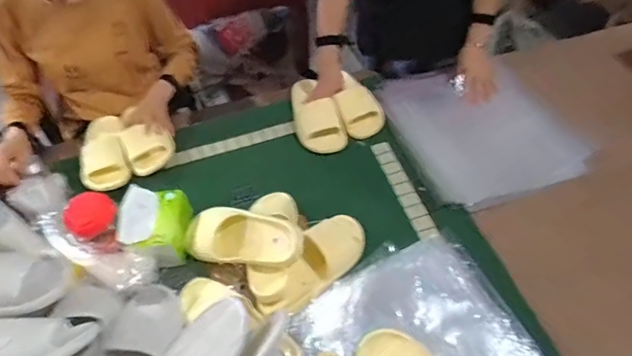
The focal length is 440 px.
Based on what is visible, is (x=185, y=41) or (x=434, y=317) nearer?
(x=434, y=317)

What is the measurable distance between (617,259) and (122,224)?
102.5cm

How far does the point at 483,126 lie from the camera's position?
1015 mm

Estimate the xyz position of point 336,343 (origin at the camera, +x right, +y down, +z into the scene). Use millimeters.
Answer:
(34, 269, 711)

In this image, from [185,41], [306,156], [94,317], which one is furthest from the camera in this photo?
[185,41]

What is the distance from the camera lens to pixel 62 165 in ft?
3.476

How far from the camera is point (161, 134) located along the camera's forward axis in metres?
0.998

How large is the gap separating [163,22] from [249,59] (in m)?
0.282

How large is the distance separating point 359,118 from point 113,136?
0.547m

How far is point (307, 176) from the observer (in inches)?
38.07

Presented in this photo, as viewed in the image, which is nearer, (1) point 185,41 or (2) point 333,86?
(2) point 333,86

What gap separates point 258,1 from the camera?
1.253 metres

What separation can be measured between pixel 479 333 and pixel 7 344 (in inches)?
27.26

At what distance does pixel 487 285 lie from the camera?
2.422 feet

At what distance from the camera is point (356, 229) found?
2.719ft

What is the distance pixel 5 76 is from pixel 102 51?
0.229 meters

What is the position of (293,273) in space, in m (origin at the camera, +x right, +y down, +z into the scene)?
(-0.039, 0.168, 0.770)

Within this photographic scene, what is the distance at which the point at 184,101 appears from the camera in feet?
4.442

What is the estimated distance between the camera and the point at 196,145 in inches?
39.87

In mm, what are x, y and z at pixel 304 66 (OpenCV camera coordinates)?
(-38, -349, 1370)

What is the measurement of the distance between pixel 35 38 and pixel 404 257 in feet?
3.146

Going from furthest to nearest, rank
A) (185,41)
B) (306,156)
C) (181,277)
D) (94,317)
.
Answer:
(185,41) > (306,156) > (181,277) > (94,317)
